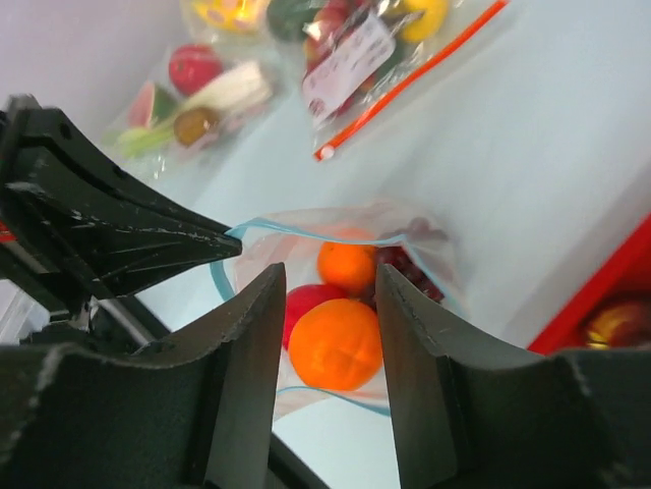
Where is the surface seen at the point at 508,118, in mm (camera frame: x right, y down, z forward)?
(207, -136, 456)

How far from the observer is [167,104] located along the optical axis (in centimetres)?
62.0

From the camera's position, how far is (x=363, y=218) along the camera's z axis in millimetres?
490

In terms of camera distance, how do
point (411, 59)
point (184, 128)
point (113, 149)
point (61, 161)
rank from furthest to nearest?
point (113, 149) > point (184, 128) > point (411, 59) > point (61, 161)

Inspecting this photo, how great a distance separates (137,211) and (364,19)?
0.404 meters

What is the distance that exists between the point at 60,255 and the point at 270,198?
0.379 meters

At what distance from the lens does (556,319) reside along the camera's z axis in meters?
0.326

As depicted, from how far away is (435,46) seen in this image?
1.651ft

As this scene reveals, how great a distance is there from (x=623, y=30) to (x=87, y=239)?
54.4 cm

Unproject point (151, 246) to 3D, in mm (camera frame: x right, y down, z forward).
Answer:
(-93, 4, 217)

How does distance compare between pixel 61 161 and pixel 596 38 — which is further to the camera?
pixel 596 38

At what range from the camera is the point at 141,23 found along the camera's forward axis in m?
0.673

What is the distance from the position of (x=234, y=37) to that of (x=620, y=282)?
1.980ft

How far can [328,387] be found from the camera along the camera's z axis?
1.022ft

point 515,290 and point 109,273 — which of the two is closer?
point 109,273

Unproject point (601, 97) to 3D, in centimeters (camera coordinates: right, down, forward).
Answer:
(29.2, -14.8, 42.3)

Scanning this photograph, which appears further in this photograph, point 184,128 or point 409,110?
point 184,128

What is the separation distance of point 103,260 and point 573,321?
0.333 meters

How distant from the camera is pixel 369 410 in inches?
17.16

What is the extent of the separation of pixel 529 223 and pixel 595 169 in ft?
0.273

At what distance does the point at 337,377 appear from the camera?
0.307 m

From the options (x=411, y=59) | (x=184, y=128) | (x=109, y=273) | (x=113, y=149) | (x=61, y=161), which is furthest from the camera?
(x=113, y=149)

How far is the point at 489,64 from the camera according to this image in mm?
482
